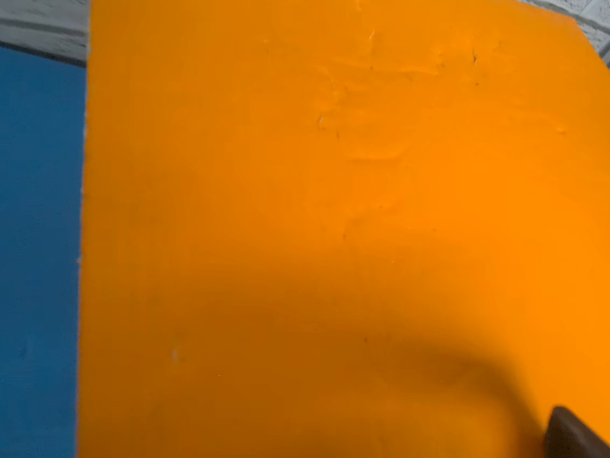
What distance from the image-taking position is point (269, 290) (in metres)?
0.097

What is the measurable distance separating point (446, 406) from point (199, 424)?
0.200 feet

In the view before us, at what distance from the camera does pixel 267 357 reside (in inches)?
3.57

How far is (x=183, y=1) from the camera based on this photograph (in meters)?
0.134

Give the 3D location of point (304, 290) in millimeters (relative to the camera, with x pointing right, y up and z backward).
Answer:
(1, -15, -98)

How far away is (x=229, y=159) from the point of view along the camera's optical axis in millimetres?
110

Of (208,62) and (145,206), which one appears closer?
(145,206)

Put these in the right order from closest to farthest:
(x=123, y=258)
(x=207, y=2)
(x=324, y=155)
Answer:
(x=123, y=258), (x=324, y=155), (x=207, y=2)

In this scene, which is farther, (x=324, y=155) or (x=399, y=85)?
(x=399, y=85)

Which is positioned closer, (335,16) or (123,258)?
(123,258)

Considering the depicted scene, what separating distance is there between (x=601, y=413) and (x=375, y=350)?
79 mm

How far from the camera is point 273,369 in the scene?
0.296 ft

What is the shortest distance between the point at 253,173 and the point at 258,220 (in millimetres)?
14

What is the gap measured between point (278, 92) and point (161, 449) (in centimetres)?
9.7

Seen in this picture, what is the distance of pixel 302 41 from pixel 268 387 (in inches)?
4.47

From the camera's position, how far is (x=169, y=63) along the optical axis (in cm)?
11.8

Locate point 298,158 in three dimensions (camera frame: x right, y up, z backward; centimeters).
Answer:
(-0.1, 2.1, -11.5)

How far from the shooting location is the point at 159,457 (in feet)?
0.264

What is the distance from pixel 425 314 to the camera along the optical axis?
0.101 m

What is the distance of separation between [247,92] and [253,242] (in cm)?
4.9

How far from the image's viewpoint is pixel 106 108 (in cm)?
10.6

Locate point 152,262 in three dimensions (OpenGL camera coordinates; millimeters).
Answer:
(-34, -7, -95)

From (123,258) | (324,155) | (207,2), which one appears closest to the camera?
(123,258)
